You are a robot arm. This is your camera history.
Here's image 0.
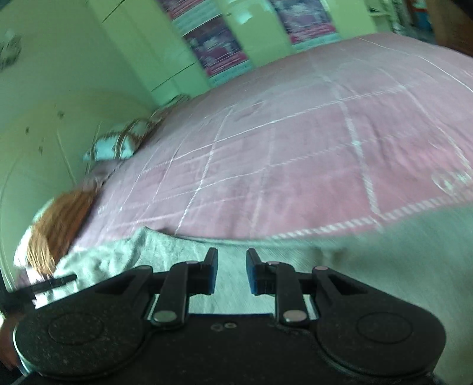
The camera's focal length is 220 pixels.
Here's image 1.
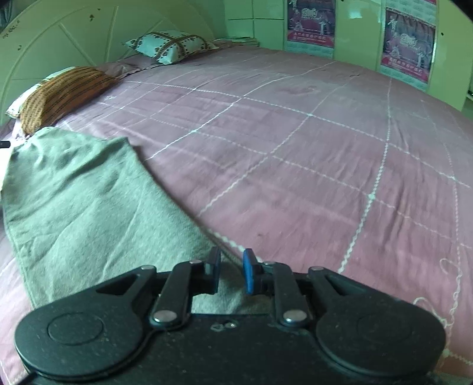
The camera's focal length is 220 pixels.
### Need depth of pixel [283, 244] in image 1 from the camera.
I'd estimate 8.5 inches.

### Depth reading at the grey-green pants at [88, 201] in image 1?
Looks like 10.6 inches.

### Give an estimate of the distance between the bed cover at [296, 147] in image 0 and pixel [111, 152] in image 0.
About 38.0 inches, straight-line.

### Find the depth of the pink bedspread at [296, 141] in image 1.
13.4 inches.

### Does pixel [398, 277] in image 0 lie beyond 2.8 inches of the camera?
yes

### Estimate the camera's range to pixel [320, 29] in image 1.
Depth: 46.0 inches.

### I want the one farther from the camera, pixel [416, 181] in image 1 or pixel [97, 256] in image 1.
Pixel [416, 181] in image 1 is further.

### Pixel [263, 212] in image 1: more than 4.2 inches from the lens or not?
yes

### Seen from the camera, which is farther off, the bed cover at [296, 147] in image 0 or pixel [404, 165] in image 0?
The bed cover at [296, 147] in image 0 is farther.

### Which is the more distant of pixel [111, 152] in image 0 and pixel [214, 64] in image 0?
Pixel [214, 64] in image 0, I'd say.

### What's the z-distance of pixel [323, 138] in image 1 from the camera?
Close to 13.8 inches.

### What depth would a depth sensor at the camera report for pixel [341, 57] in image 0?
Estimated at 23.6 inches.

